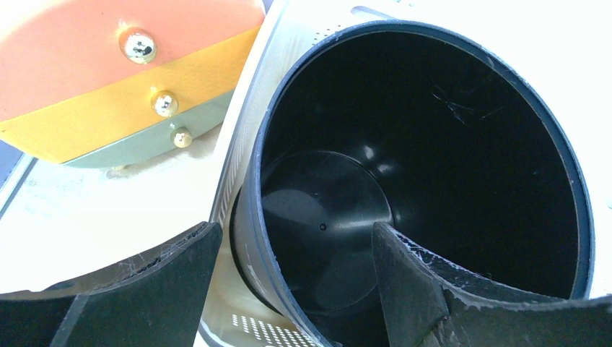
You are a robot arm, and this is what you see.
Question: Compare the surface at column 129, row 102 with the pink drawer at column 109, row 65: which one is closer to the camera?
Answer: It looks like the pink drawer at column 109, row 65 is nearer.

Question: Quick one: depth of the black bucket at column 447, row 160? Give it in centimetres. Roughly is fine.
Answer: It's 30 centimetres away.

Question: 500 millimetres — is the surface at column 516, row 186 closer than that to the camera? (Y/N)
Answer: Y

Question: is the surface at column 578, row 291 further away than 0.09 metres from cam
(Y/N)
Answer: Y

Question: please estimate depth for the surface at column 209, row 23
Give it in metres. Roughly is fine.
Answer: 0.24 metres.

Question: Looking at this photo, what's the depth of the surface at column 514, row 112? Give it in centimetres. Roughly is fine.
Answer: Maybe 22 centimetres.

